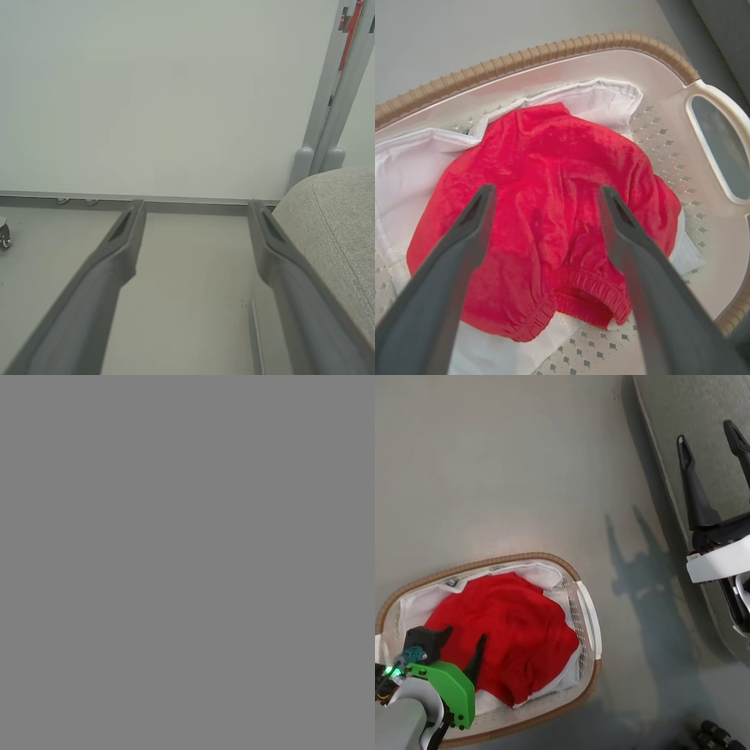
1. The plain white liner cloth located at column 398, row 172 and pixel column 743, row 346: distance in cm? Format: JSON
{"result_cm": 47}
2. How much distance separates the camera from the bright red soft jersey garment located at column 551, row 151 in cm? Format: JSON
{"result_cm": 22}
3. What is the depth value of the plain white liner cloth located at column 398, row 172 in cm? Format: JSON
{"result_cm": 18}
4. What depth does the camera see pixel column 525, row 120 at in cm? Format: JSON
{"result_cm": 21}
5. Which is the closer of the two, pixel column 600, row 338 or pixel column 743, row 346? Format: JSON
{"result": "pixel column 600, row 338"}
